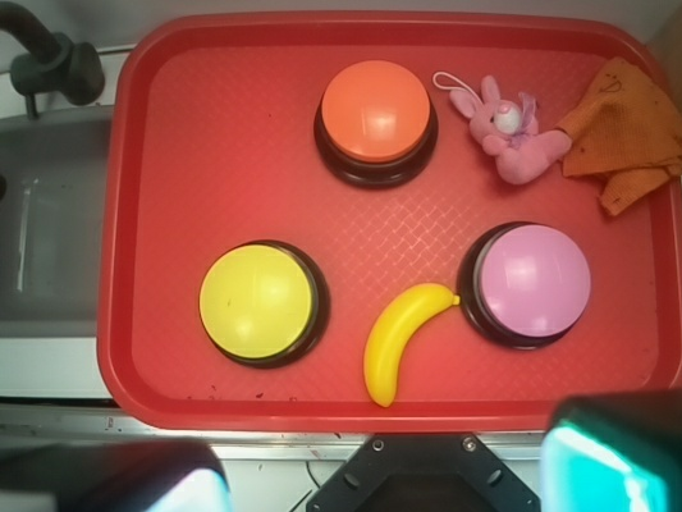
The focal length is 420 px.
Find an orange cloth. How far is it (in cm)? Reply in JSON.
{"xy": [627, 128], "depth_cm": 26.5}
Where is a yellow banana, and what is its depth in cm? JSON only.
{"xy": [398, 343], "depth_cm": 27.8}
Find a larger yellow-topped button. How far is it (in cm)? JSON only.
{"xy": [257, 301], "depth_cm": 25.9}
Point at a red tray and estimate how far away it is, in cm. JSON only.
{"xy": [193, 168], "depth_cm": 30.0}
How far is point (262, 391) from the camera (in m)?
0.29
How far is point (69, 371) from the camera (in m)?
0.30
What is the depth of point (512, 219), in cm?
30.4
